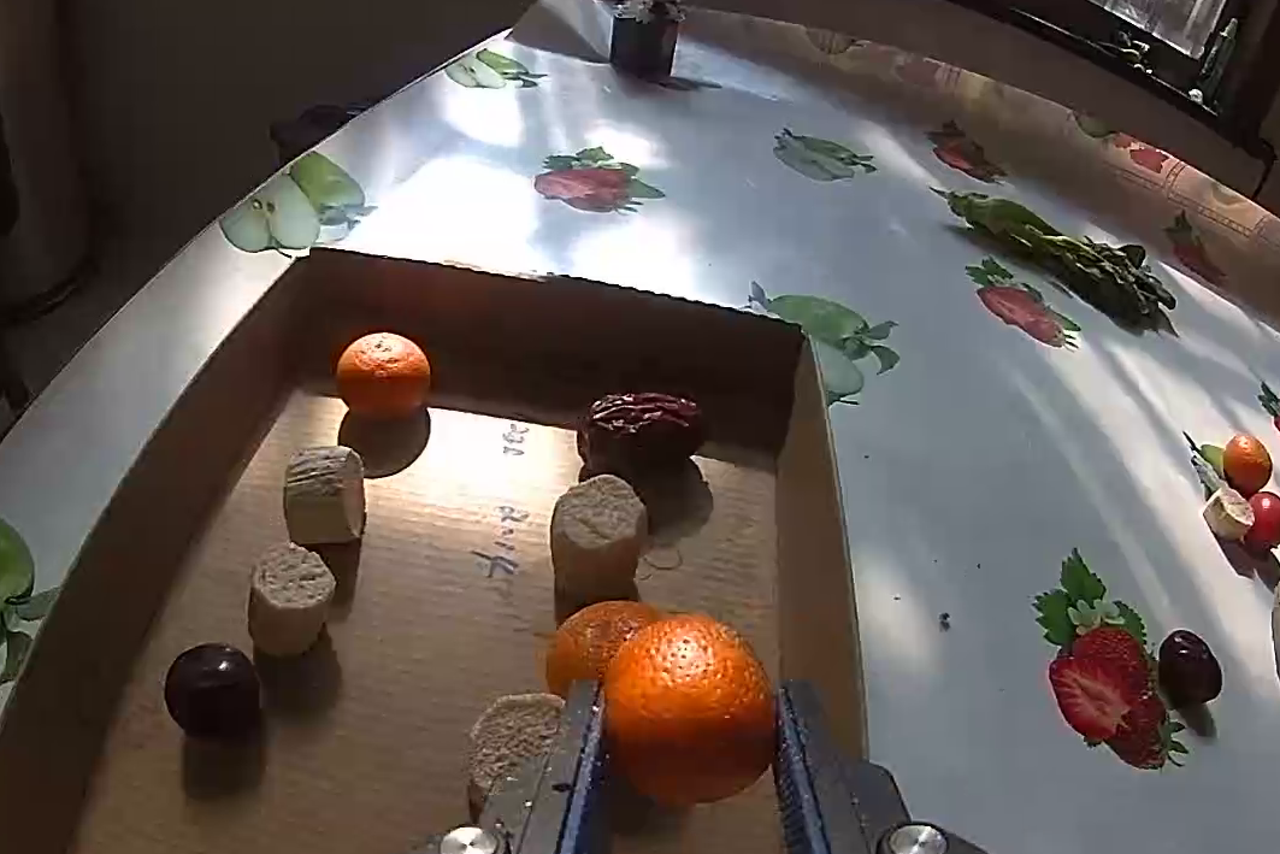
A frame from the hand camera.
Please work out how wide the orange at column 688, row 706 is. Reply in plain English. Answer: Approximately 1.0 in.
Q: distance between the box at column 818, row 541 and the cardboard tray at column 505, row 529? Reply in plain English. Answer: About 3.8 in, straight-line.
